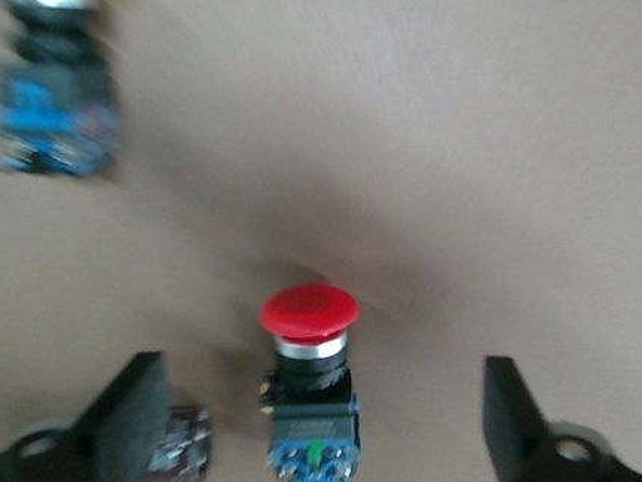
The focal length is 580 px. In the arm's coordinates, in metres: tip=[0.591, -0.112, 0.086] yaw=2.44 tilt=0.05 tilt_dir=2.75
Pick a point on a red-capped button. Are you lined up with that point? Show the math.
Red-capped button: at (309, 314)
Where the gripper would land: (331, 295)
Error right in the image: about -0.009 m
Error up in the image: about -0.005 m
Image right, in the arm's axes = (cos(yaw), sin(yaw)) = (cos(2.44), sin(2.44)) = (-0.764, 0.645)
Image up, in the arm's axes = (-sin(yaw), cos(yaw)) = (-0.645, -0.764)
Move = error right * image right + error up * image up = -0.009 * (-0.764, 0.645) + (-0.005) * (-0.645, -0.764) = (0.010, -0.002) m
Target = tip + move = (0.591, -0.112) + (0.010, -0.002) = (0.601, -0.114) m
Distance to move = sqrt(0.010^2 + (-0.002)^2) = 0.010 m
Lined up (within 0.02 m)? 0.010 < 0.02, so yes
